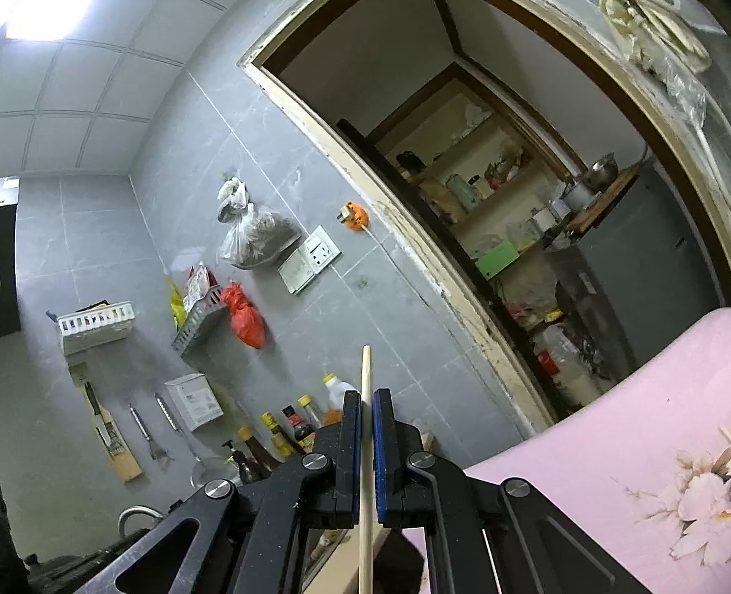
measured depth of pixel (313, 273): 74.6 centimeters
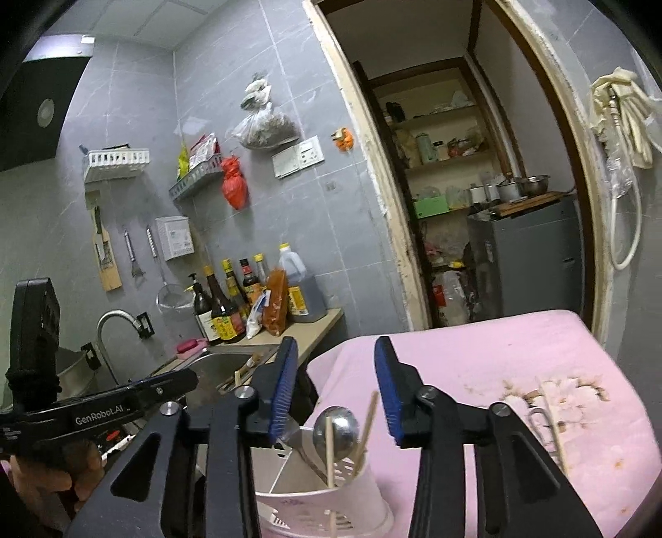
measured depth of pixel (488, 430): 6.1 centimeters
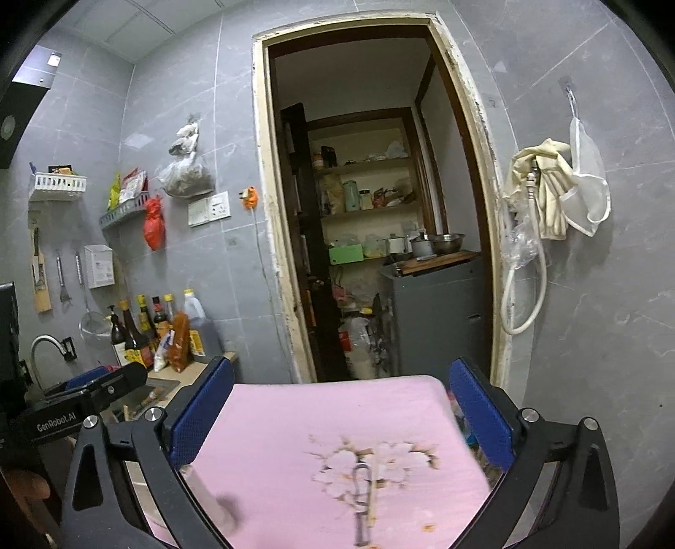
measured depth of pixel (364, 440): 38.8 centimeters
